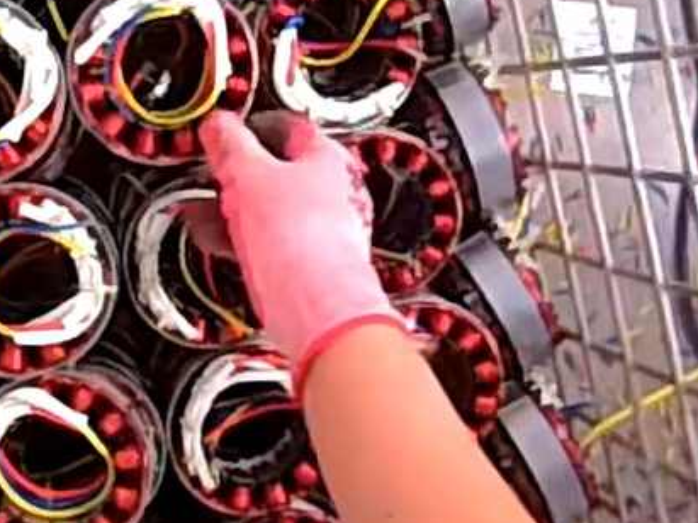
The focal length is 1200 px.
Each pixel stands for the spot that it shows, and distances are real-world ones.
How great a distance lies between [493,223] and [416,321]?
78 mm

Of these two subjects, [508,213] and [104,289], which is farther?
[508,213]

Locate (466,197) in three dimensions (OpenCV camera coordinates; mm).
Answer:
(60, -34, 633)

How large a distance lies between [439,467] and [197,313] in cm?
23.9

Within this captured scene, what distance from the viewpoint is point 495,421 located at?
0.649m

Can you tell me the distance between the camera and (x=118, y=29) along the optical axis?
53.1cm

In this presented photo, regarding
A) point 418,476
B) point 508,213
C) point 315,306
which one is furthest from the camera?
point 508,213

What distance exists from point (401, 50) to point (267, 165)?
0.154 m

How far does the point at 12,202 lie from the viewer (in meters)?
0.534

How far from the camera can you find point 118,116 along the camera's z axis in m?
0.545

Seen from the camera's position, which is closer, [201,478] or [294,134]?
[294,134]

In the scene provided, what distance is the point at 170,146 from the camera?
0.561 meters

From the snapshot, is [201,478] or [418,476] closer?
[418,476]

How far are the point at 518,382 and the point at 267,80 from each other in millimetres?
213

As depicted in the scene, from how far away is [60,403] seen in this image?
0.537m

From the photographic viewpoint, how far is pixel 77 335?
20.87 inches

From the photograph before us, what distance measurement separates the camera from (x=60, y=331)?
0.528m

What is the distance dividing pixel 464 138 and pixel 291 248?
0.184 meters

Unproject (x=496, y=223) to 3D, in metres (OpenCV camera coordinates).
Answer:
(0.080, -0.021, 0.665)

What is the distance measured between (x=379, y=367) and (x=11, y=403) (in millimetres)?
191

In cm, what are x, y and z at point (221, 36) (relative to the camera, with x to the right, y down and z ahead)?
(-5.8, -10.3, 54.0)

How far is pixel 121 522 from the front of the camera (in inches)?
21.55

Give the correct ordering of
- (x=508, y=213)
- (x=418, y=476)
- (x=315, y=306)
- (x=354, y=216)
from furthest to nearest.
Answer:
(x=508, y=213), (x=354, y=216), (x=315, y=306), (x=418, y=476)
